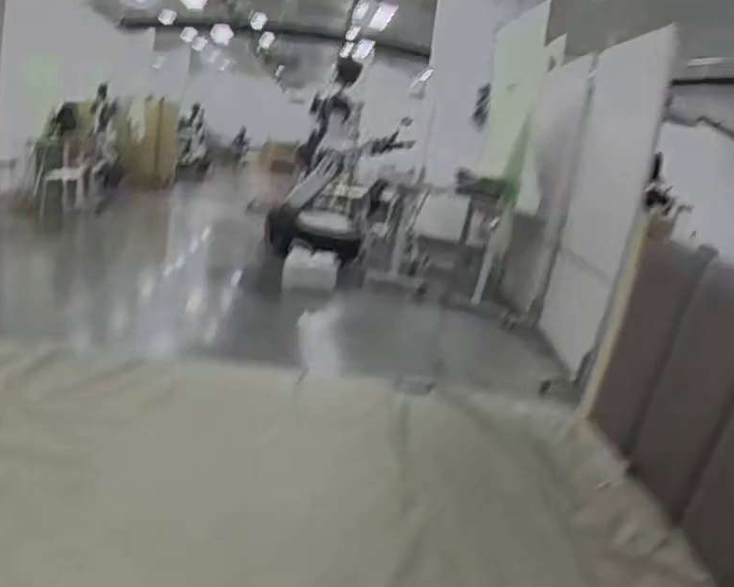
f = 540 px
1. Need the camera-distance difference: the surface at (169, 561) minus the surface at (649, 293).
-0.413 m
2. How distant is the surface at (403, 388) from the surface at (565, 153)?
2.781 m
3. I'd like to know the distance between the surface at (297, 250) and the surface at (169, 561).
3.078 m
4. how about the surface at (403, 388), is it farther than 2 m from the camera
No
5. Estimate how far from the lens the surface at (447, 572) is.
0.471 m
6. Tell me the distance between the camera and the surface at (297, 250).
3.431 m
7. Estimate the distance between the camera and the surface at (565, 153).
3.181 m
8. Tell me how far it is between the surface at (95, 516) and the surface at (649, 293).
0.841 m
